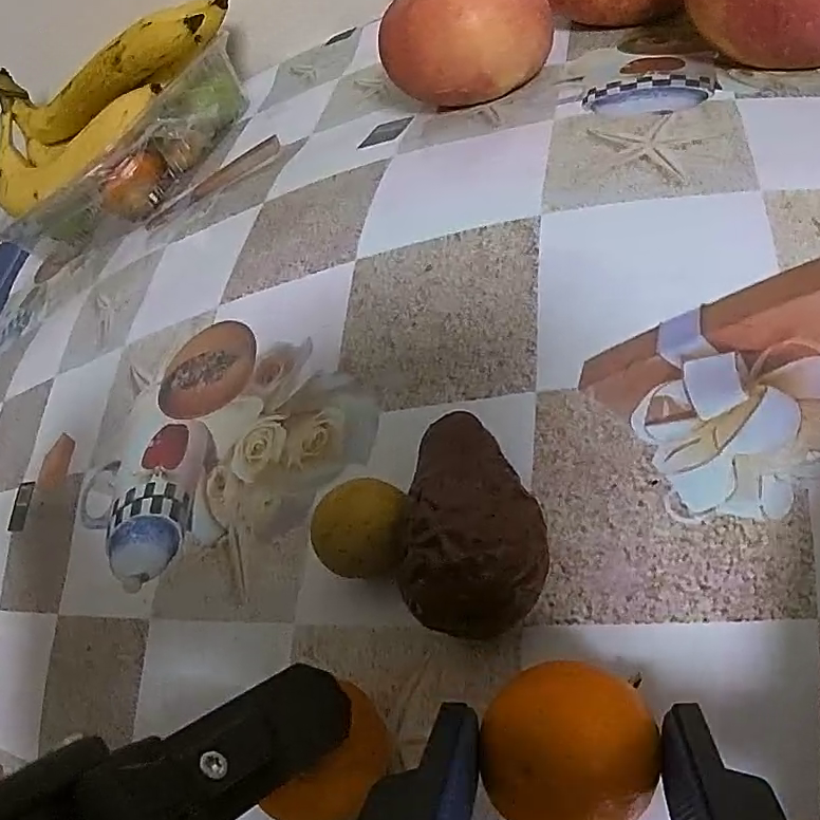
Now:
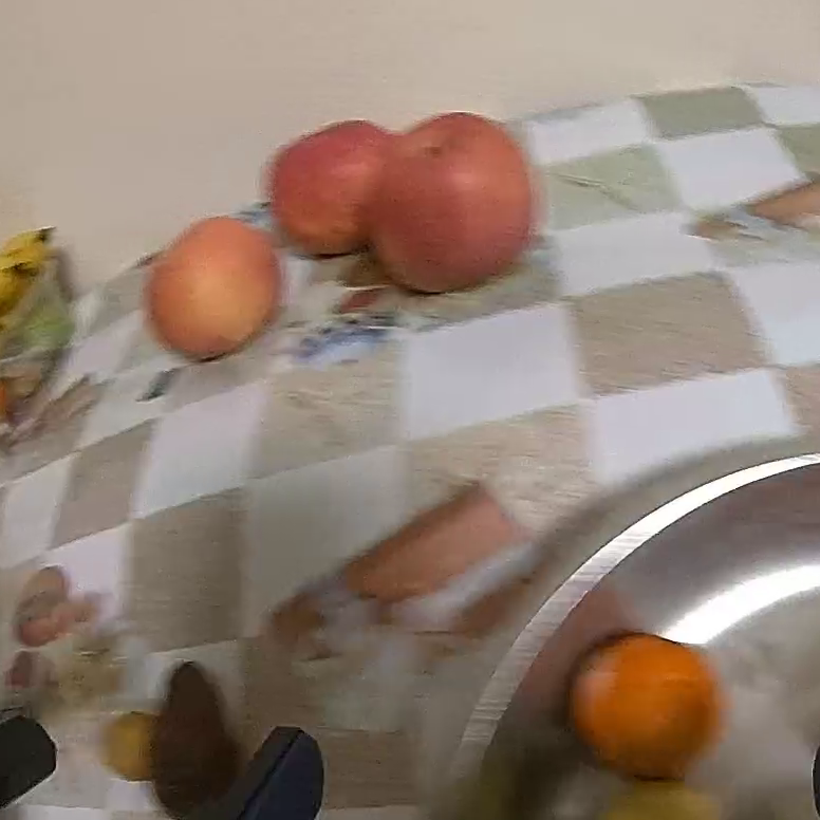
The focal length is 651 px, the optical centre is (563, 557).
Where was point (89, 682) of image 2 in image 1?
[277, 454]
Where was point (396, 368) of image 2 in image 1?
[732, 124]
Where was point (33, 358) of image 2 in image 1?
[197, 125]
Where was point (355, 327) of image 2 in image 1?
[661, 85]
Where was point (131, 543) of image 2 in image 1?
[355, 285]
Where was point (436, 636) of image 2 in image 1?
out of view
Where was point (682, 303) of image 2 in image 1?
out of view
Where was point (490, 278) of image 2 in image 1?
out of view
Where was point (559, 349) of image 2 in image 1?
out of view
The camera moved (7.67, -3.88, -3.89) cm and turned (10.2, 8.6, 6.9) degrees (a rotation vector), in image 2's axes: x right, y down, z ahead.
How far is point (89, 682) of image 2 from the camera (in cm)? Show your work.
In image 1: (277, 454)
Lens distortion: too large to triangulate
Depth ≈ 21.1 cm
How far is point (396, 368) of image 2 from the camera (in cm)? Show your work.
In image 1: (732, 124)
Lens distortion: too large to triangulate
Depth ≈ 24.2 cm
